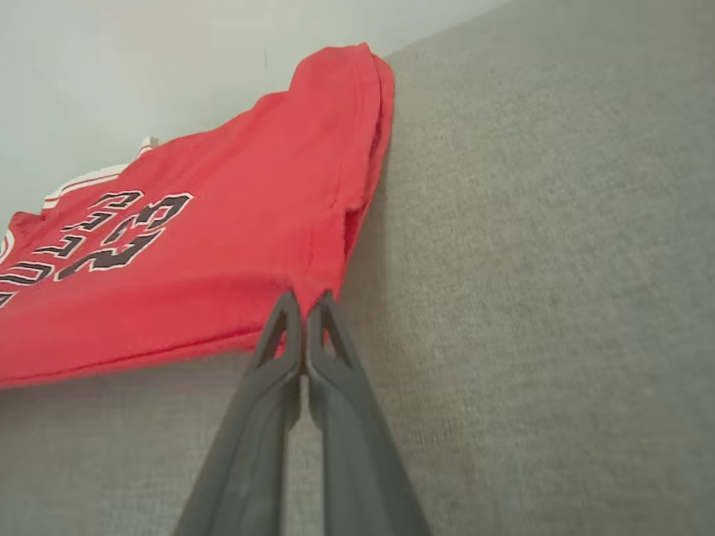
What's the spatial distance between the point at (27, 406) and the garment at (131, 253)?
Answer:
0.107 meters
Check if the point at (336, 78) is closer to camera than the garment at (131, 253). Answer yes or no.
Answer:
No.
Which one is deeper in the image, the point at (621, 360) or the point at (449, 312)?
Answer:
It's the point at (449, 312).
Tell me the distance from the viewpoint to the point at (27, 406).
Answer:
About 0.222 meters.
Tell me: the point at (493, 4) or the point at (203, 244), which is nearer the camera?
Answer:
The point at (203, 244).
Is it more than 0.36 meters from the camera to the point at (99, 30)? Answer yes or no.
Answer:
Yes.
